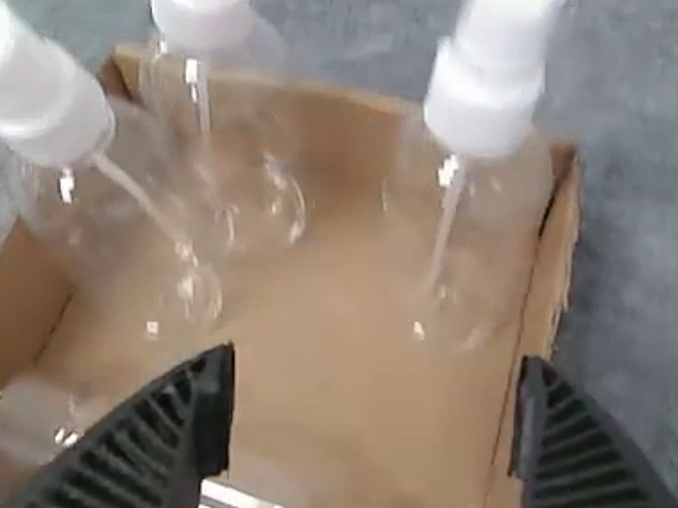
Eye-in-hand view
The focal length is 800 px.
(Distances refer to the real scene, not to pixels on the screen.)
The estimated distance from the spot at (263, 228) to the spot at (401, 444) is 90 millimeters.
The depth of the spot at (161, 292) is 286 millimeters.
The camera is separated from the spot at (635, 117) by 315 millimeters.
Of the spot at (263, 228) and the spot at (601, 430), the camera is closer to the spot at (601, 430).
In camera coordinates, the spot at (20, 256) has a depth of 257 millimeters.
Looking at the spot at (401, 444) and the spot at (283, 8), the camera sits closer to the spot at (401, 444).
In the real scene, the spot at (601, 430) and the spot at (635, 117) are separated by 237 millimeters, point to point.
